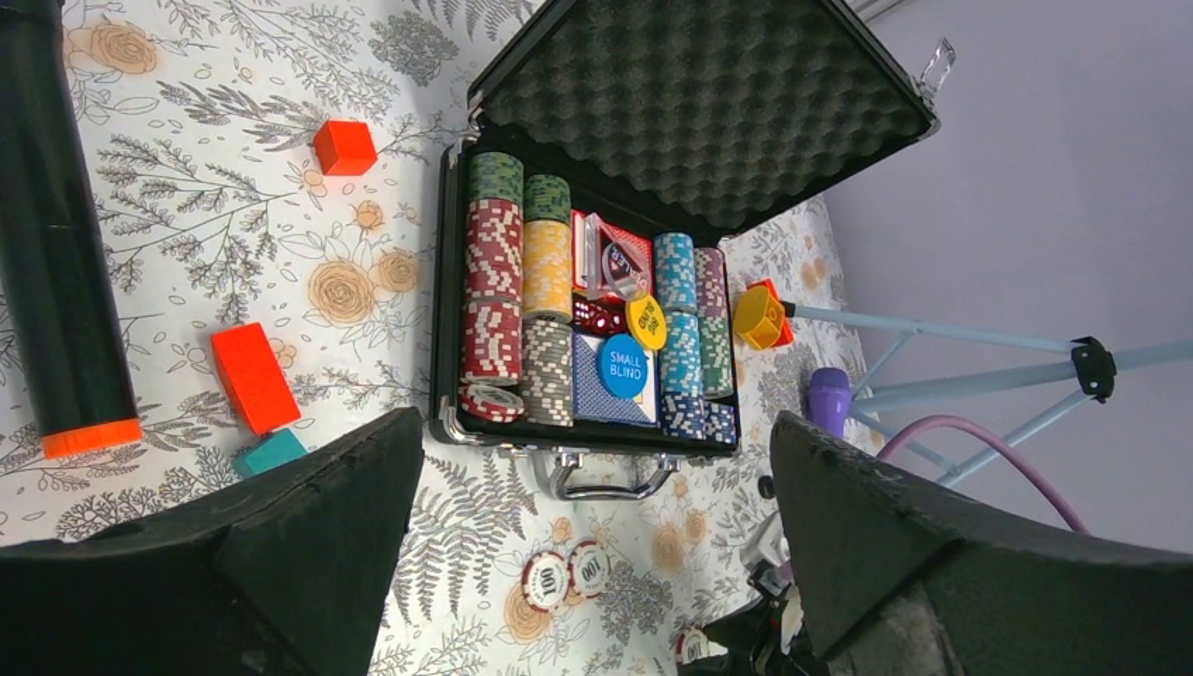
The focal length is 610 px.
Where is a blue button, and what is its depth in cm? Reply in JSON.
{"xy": [623, 365], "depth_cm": 46.7}
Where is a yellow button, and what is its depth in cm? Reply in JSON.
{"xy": [646, 320], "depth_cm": 49.1}
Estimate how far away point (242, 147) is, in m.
0.340
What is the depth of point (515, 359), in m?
0.381
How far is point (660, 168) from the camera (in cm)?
49.0
